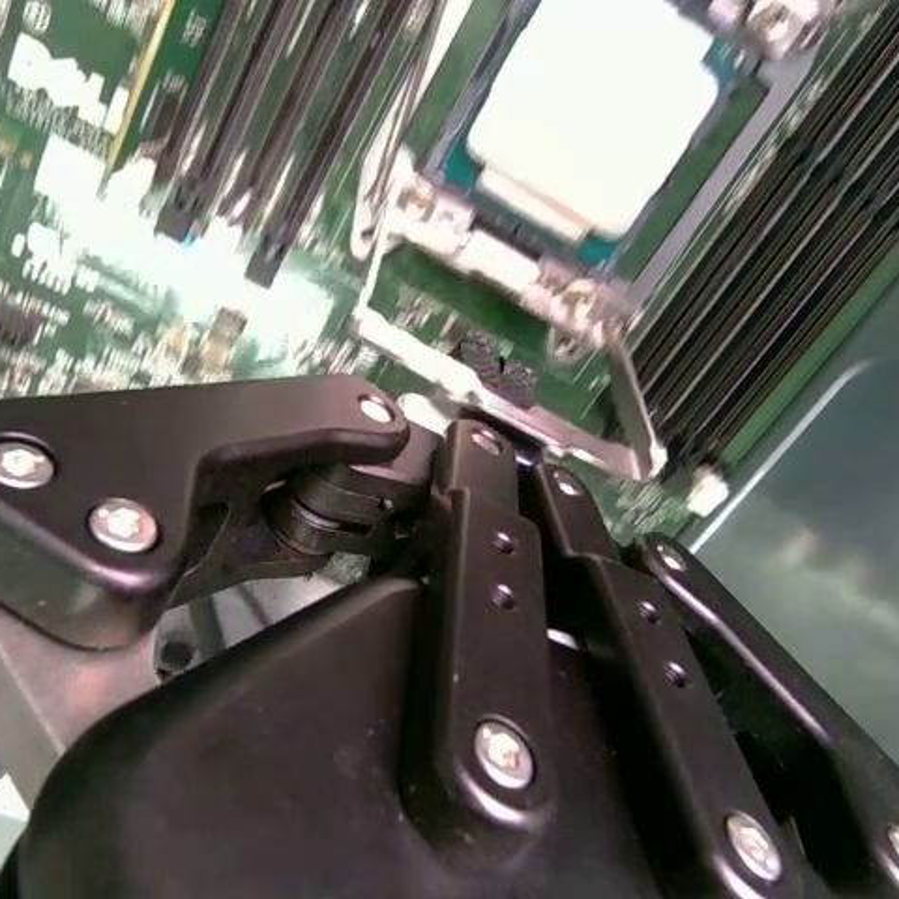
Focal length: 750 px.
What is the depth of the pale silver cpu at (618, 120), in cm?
16.4
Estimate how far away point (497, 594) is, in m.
0.084
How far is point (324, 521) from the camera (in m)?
0.109
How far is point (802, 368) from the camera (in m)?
0.193
